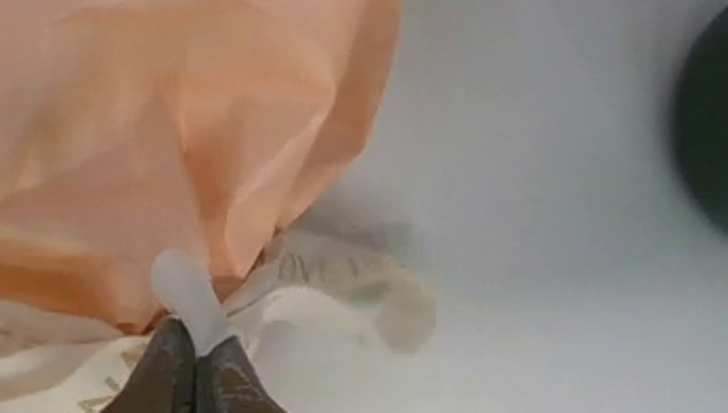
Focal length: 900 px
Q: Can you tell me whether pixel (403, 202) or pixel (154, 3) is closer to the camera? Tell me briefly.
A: I'd say pixel (154, 3).
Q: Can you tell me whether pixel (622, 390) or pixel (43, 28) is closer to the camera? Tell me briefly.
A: I'd say pixel (43, 28).
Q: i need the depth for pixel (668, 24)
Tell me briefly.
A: The depth is 34.7 centimeters.
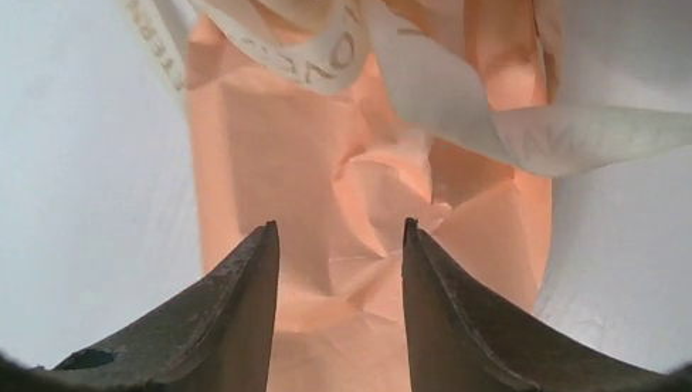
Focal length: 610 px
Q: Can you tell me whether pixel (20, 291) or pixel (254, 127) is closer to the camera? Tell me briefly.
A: I'd say pixel (254, 127).
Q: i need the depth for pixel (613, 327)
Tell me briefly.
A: The depth is 22.4 centimeters.
